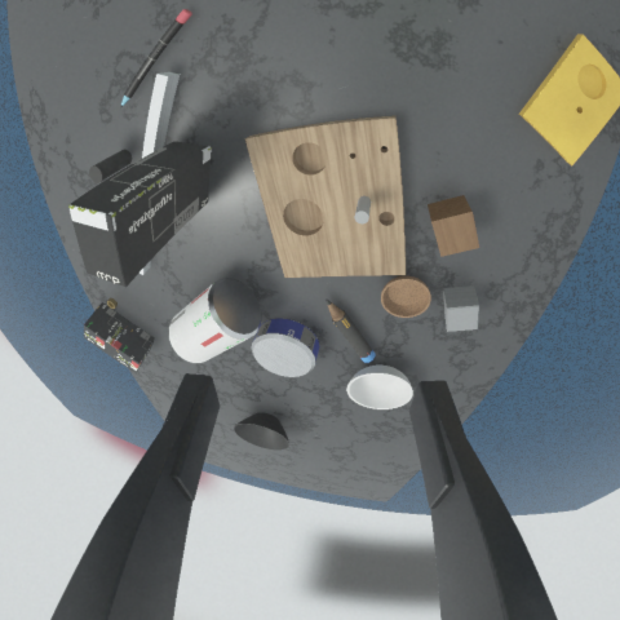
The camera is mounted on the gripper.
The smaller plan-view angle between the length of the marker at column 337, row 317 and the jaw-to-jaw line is 56°.
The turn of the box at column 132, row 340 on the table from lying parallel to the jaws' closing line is 35°.
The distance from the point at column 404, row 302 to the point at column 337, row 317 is 8 cm.
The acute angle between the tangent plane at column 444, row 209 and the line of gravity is 0°.
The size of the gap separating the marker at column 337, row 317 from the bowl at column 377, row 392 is 1 cm.
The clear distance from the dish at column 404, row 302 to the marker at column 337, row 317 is 5 cm.
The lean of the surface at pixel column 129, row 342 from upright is 0°.
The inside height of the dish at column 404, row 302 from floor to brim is 1 cm.
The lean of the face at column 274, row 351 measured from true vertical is 90°.
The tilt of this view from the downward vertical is 45°.
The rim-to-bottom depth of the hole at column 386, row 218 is 1 cm.
